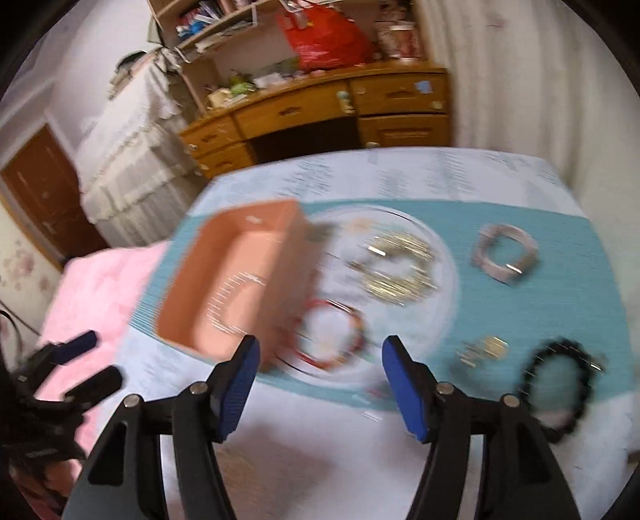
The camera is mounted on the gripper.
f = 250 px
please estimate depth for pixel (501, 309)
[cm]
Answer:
16.9 centimeters
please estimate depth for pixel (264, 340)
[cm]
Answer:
19.6 centimeters
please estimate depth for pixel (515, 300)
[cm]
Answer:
16.8 centimeters
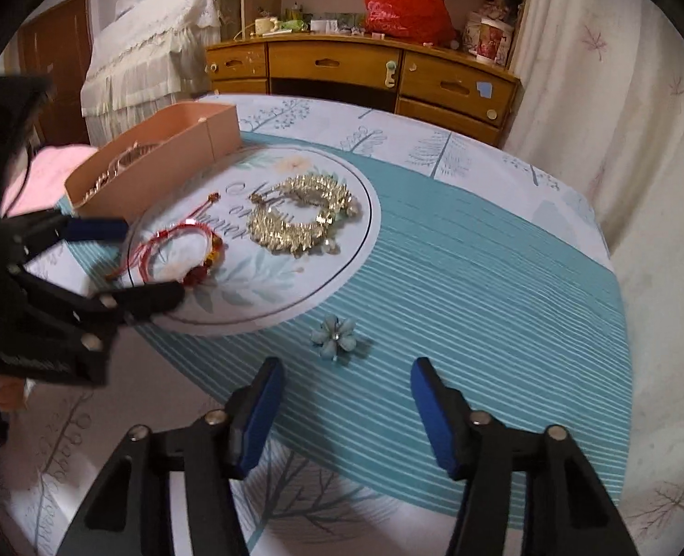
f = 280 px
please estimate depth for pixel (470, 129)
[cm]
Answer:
71.1 centimeters
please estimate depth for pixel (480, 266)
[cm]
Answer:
17.1 centimeters
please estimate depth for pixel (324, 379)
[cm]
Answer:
12.5 centimeters
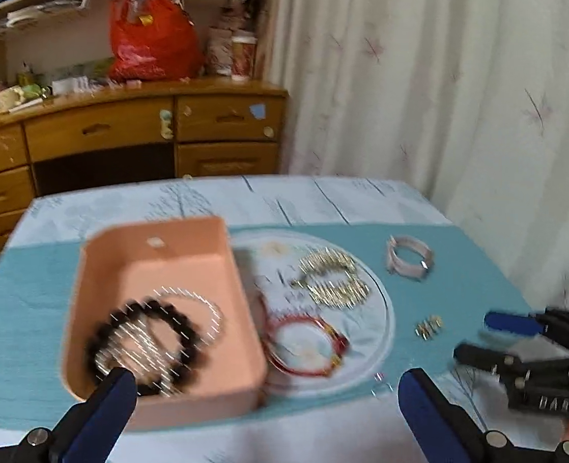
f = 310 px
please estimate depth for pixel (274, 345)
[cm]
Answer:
23.6 centimeters
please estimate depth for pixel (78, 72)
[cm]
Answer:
103.8 centimeters
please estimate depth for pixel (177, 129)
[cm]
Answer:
88.7 centimeters
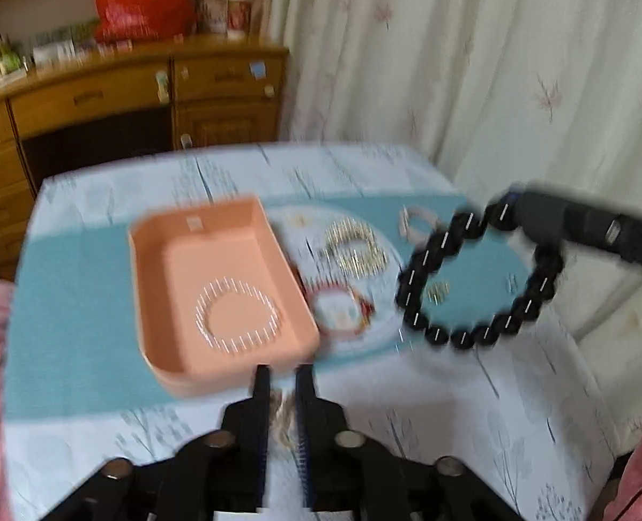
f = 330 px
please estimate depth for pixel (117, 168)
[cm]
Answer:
40.0 centimeters
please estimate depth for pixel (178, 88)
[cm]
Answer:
79.4 centimeters
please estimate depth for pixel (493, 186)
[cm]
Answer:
48.7 centimeters
